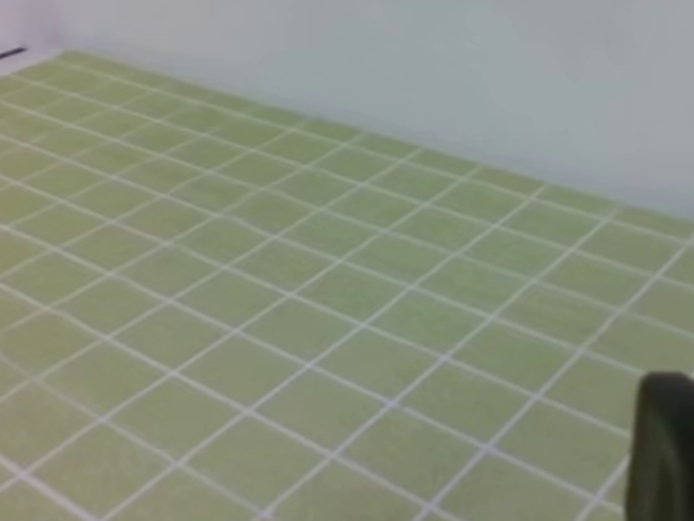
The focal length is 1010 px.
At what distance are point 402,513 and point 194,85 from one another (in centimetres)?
48.3

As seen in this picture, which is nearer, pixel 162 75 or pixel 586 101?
pixel 586 101

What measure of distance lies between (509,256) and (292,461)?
0.187 m

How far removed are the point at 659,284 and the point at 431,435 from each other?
0.161 metres

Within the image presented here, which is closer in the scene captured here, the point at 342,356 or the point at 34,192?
the point at 342,356

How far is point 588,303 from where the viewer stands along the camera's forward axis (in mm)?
491

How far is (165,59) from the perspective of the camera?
80.2 centimetres

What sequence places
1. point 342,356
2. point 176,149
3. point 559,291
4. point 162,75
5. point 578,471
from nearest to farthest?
1. point 578,471
2. point 342,356
3. point 559,291
4. point 176,149
5. point 162,75

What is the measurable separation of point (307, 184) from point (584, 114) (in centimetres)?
17.1

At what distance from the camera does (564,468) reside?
1.288ft

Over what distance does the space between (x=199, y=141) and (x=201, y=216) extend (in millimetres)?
111

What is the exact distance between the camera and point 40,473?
0.408 m

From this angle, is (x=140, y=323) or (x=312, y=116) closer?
(x=140, y=323)

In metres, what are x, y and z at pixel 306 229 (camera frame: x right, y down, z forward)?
(-0.023, -0.017, 0.572)

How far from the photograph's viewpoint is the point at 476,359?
45.6 centimetres

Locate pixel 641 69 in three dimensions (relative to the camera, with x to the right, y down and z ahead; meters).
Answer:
(0.158, -0.102, 0.541)

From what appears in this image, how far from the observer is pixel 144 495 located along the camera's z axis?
393 mm

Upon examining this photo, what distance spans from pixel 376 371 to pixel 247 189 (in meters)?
0.205

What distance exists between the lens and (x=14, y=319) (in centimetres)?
50.8

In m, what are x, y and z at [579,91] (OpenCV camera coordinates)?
(0.132, -0.096, 0.571)

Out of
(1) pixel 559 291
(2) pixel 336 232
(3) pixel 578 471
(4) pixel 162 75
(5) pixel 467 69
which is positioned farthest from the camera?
(4) pixel 162 75

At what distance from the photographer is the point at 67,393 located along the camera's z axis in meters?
0.452

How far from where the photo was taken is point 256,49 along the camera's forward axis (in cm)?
73.0
